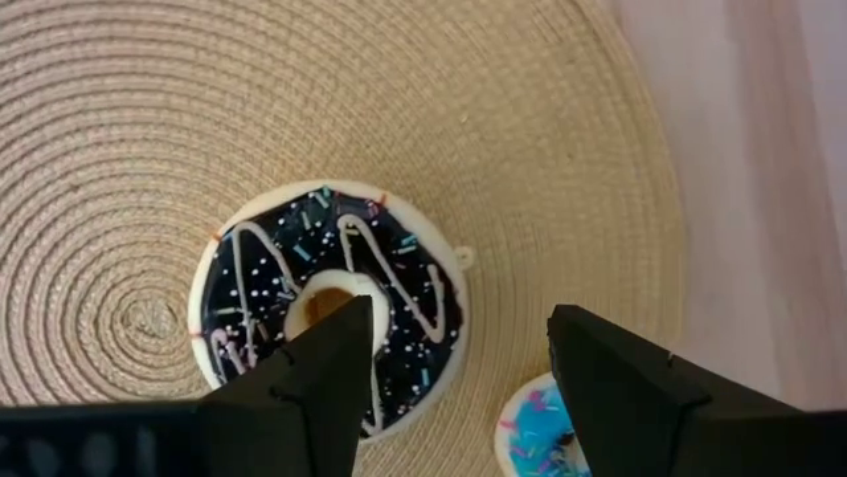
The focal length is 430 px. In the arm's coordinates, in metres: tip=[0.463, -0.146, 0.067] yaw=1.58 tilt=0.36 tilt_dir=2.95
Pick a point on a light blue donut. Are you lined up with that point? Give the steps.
Light blue donut: at (537, 431)
Spot straight below the gripper: (459, 309)
Error right in the picture ≈ 0.030 m
Error up in the picture ≈ -0.044 m
Picture right, in the arm's axes = (cos(yaw), sin(yaw)) = (cos(1.58), sin(1.58)) = (-0.009, 1.000)
Picture up, in the arm's axes = (-sin(yaw), cos(yaw)) = (-1.000, -0.009)
Move = error right · picture right + error up · picture up = 0.030 · (-0.009, 1.000) + (-0.044) · (-1.000, -0.009) = (0.044, 0.030) m
New position = tip + move = (0.463, -0.146) + (0.044, 0.030) = (0.507, -0.116) m
Distance to move = √(0.044² + 0.030²) = 0.053 m
Lined up (within 0.02 m)? 0.053 ≥ 0.02, so no
